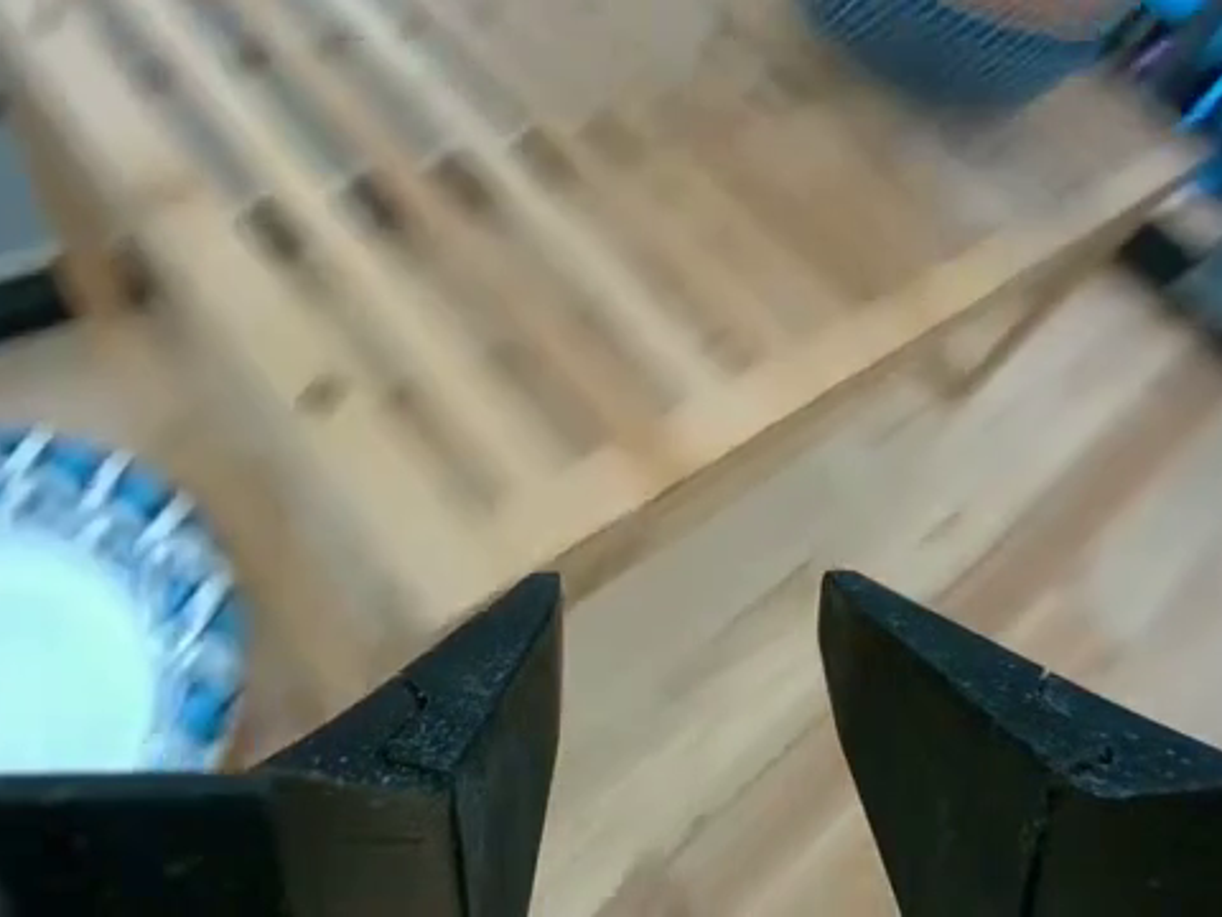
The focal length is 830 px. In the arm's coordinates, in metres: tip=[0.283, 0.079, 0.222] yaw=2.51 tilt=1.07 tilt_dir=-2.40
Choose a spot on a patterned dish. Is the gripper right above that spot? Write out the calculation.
Patterned dish: at (19, 622)
Going straight down, the gripper lands: below the picture
Offset right in the picture: about -0.153 m
Offset up in the picture: about 0.082 m
Picture right, in the arm's axes = (cos(yaw), sin(yaw)) = (cos(2.51), sin(2.51)) = (-0.807, 0.590)
Picture up, in the arm's axes = (-sin(yaw), cos(yaw)) = (-0.590, -0.807)
Move = offset right * picture right + offset up * picture up = -0.153 * (-0.807, 0.590) + 0.082 * (-0.590, -0.807) = (0.075, -0.156) m
Goal = tip + move = (0.283, 0.079) + (0.075, -0.156) = (0.358, -0.077) m
Distance to move = sqrt(0.075^2 + (-0.156)^2) = 0.173 m
Lined up (within 0.02 m)? 0.173 >= 0.02, so no
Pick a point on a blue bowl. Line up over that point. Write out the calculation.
Blue bowl: at (971, 62)
Going straight down, the gripper lands: below the picture
Offset right in the picture: about 0.106 m
Offset up in the picture: about 0.214 m
Picture right, in the arm's axes = (cos(yaw), sin(yaw)) = (cos(2.51), sin(2.51)) = (-0.807, 0.590)
Picture up, in the arm's axes = (-sin(yaw), cos(yaw)) = (-0.590, -0.807)
Move = offset right * picture right + offset up * picture up = 0.106 * (-0.807, 0.590) + 0.214 * (-0.590, -0.807) = (-0.212, -0.110) m
Goal = tip + move = (0.283, 0.079) + (-0.212, -0.110) = (0.071, -0.031) m
Distance to move = sqrt((-0.212)^2 + (-0.110)^2) = 0.239 m
Already lined up (within 0.02 m)? 0.239 >= 0.02, so no
